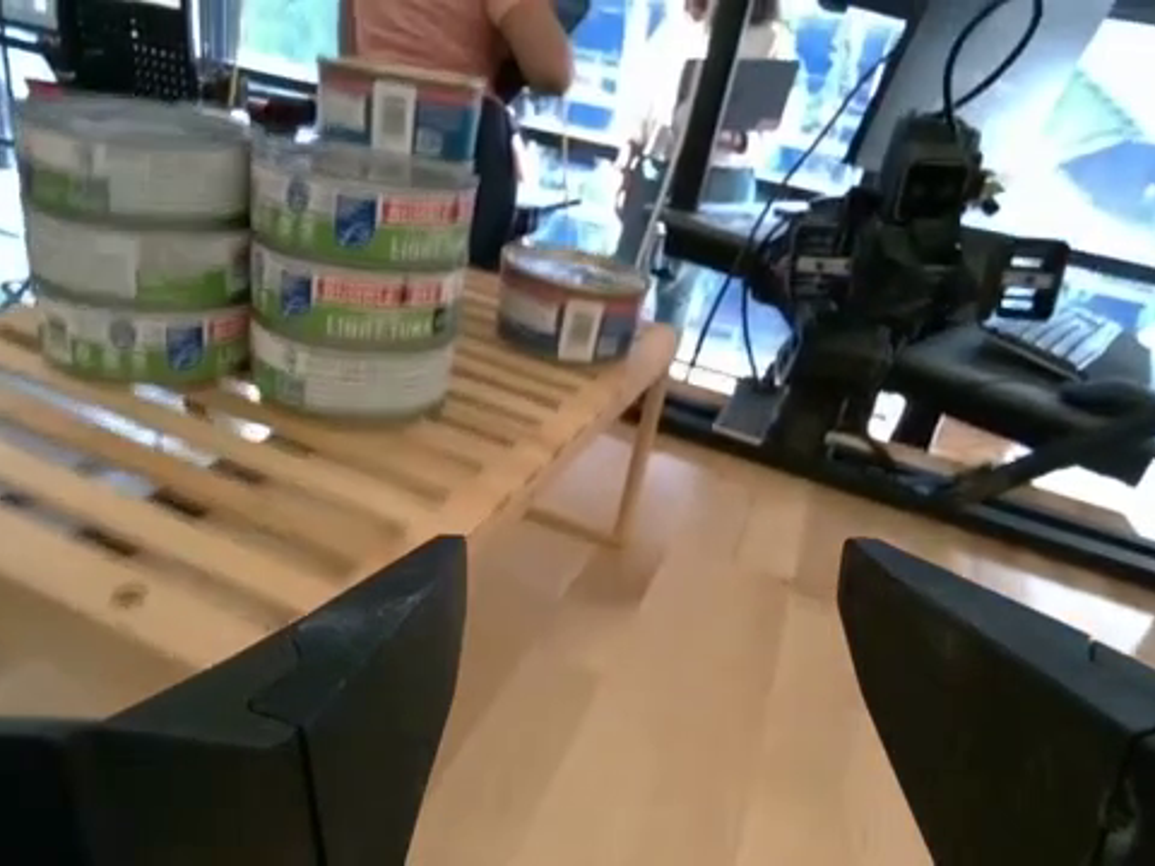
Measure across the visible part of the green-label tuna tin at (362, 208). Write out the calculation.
True size ≈ 7.7 cm
Edges: (254, 193), (469, 224)
Size in pixels = sqrt((469 - 254)^2 + (224 - 193)^2) = 217 px
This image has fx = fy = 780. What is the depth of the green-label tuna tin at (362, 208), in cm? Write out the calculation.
Depth = focal length * true size / size in pixels = 780 * 7.7 / 217 = 27.7 cm
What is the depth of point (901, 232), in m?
0.533
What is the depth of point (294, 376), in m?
0.300
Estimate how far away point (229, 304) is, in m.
0.309
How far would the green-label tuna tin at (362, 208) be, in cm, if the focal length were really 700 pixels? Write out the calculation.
Depth = focal length * true size / size in pixels = 700 * 7.7 / 217 = 24.8 cm
